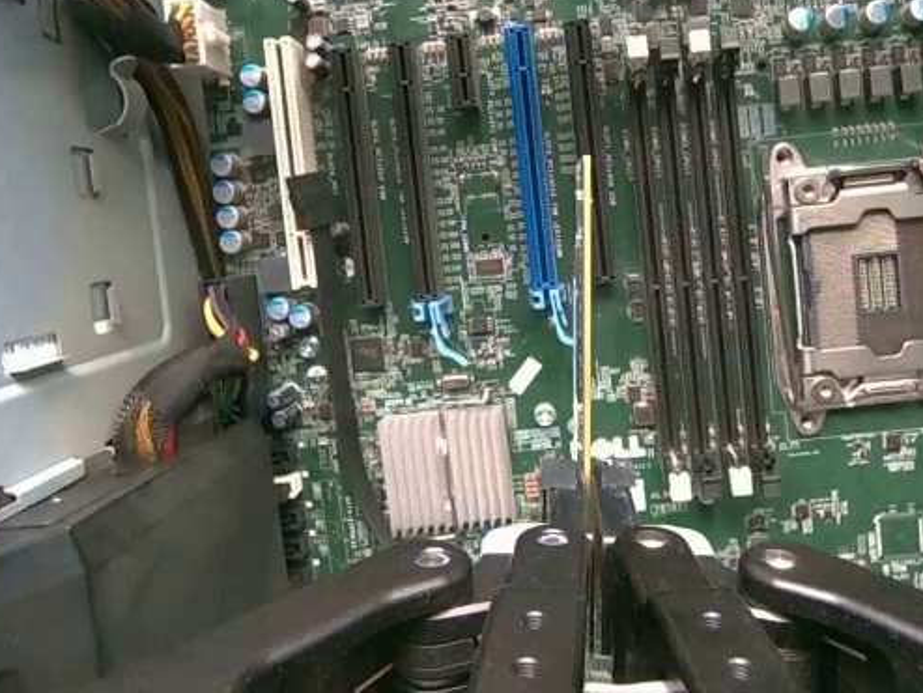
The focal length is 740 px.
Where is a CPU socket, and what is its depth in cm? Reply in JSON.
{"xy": [875, 245], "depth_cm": 25.4}
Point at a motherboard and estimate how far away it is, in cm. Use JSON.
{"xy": [860, 311], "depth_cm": 25.6}
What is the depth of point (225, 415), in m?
0.24
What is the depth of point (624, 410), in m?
0.26
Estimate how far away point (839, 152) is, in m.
0.26
